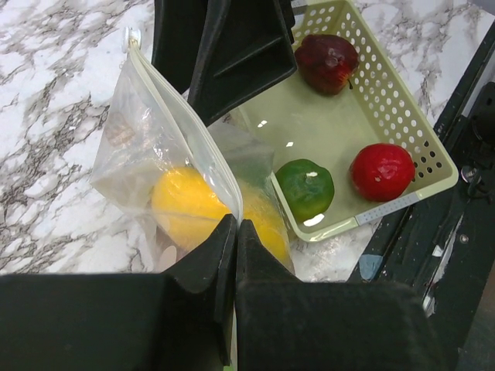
Distance-wise, which is closer to the fingertips: the pale yellow-green lattice basket @ (305, 124) or the yellow fruit @ (188, 210)?
Answer: Closer one's the yellow fruit.
